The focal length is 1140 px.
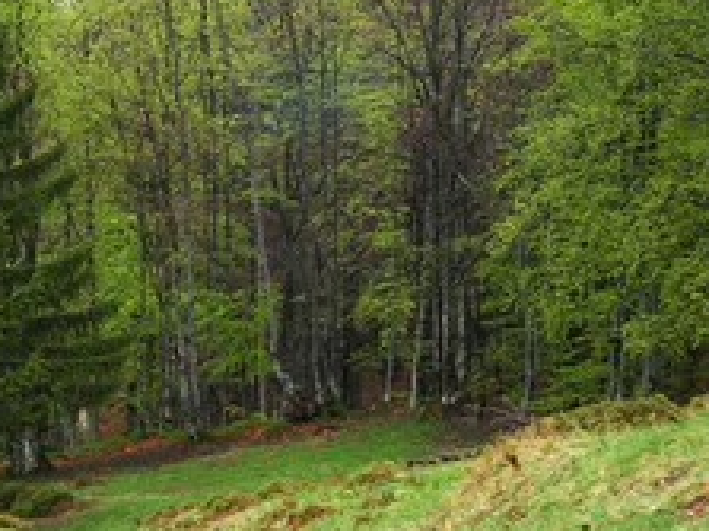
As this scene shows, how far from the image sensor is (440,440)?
3207 centimetres

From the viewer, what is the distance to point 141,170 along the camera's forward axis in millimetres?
41438

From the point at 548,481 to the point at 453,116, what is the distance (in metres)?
20.7

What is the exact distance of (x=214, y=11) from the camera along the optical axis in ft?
138

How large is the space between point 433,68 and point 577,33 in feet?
17.3

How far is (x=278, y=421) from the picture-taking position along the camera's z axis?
3854 centimetres

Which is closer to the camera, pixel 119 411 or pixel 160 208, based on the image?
pixel 160 208

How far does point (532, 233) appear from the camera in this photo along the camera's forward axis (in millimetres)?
33203

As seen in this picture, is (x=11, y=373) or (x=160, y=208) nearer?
(x=11, y=373)

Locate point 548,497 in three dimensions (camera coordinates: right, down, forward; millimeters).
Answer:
(2690, 3243, 16250)

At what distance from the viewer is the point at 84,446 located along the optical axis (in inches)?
1700

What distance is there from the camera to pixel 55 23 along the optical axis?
37.0m

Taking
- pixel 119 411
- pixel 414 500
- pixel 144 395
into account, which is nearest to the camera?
pixel 414 500

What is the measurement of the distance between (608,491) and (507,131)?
2253 centimetres

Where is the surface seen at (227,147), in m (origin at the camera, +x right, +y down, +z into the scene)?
(-4.88, -4.49, 42.88)

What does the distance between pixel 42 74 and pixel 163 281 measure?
983cm

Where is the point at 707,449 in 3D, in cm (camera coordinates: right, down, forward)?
(453, 237, 1510)

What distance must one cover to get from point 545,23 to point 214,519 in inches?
640

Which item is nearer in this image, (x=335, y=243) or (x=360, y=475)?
(x=360, y=475)

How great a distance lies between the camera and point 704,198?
29.2m

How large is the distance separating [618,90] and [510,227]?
453 centimetres

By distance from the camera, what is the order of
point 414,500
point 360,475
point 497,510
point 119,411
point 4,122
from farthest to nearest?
point 119,411, point 4,122, point 360,475, point 414,500, point 497,510

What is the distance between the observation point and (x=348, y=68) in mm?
40871
